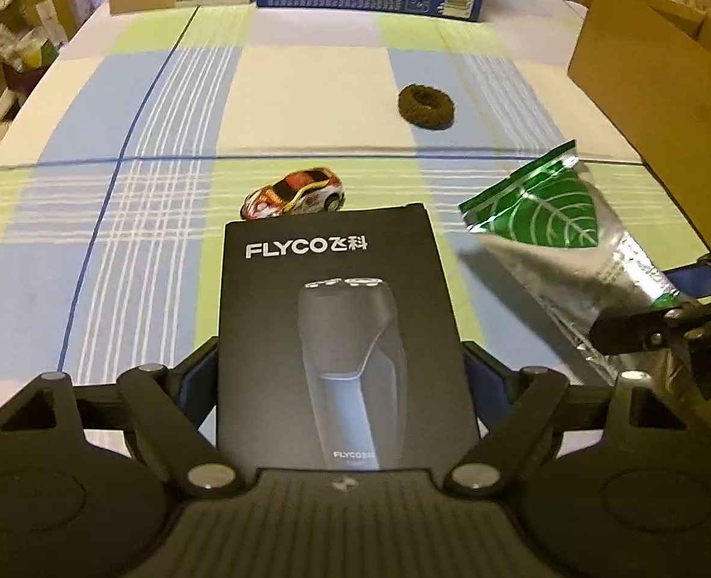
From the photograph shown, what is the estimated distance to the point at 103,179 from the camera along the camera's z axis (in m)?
0.269

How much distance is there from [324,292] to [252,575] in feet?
0.346

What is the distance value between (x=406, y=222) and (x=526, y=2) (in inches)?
25.28

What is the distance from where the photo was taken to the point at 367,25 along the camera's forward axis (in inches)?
17.24

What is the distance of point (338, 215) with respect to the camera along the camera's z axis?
16.1 centimetres

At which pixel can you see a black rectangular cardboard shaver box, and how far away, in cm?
[339, 332], 13.8 cm

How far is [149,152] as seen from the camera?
0.949 ft

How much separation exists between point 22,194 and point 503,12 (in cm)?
61.4

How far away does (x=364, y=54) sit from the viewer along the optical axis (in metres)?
0.397

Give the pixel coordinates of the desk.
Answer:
(85, 217)

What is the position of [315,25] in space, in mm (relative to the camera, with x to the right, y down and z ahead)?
(-43, -283, 426)

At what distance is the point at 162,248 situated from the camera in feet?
0.799

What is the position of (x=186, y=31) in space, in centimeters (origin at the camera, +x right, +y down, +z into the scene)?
(-18.1, -27.0, 39.9)

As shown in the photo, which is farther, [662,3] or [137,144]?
[662,3]

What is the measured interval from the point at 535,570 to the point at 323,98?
35.8 cm

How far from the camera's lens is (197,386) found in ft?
0.380

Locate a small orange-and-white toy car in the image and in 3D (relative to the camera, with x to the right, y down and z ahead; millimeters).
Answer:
(297, 201), at (-34, -50, 254)

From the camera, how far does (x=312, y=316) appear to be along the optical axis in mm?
140

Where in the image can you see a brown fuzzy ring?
(425,107)

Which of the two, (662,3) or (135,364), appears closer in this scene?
(135,364)

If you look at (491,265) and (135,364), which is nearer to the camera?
(135,364)
